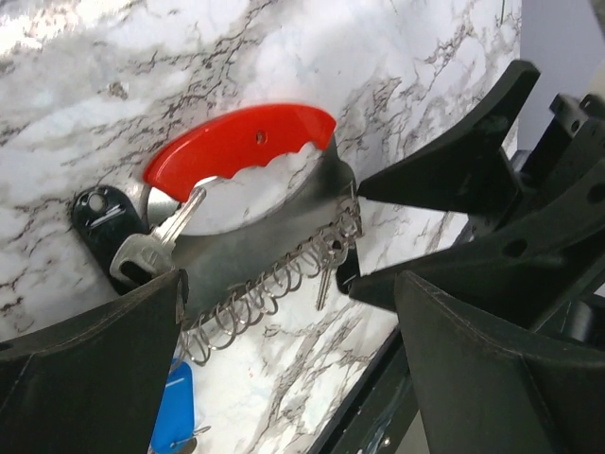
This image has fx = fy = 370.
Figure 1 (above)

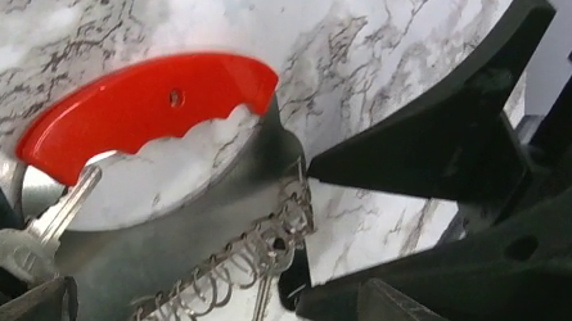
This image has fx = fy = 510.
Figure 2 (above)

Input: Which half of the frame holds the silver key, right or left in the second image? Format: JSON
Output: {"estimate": "left"}
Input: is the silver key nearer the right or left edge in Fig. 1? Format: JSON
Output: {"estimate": "left"}
